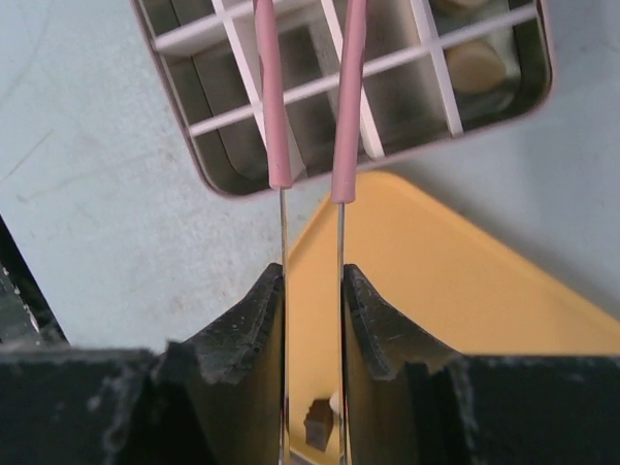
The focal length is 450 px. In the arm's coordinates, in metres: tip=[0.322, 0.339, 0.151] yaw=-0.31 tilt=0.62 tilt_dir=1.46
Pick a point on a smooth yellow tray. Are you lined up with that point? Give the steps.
Smooth yellow tray: at (477, 295)
Spot straight below the gripper: (347, 184)
Gap right in the image ≈ 0.087 m
Gap up in the image ≈ -0.074 m
Image right, in the arm's axes = (cos(yaw), sin(yaw)) = (cos(-0.31), sin(-0.31)) = (0.952, -0.305)
Image up, in the arm's axes = (-sin(yaw), cos(yaw)) = (0.305, 0.952)
Move = gap right * image right + gap up * image up = 0.087 * (0.952, -0.305) + (-0.074) * (0.305, 0.952) = (0.060, -0.097) m
Goal = tip + move = (0.322, 0.339) + (0.060, -0.097) = (0.382, 0.242) m
Length of the move = sqrt(0.060^2 + (-0.097)^2) = 0.114 m
Lined up (within 0.02 m)? 0.114 >= 0.02, so no
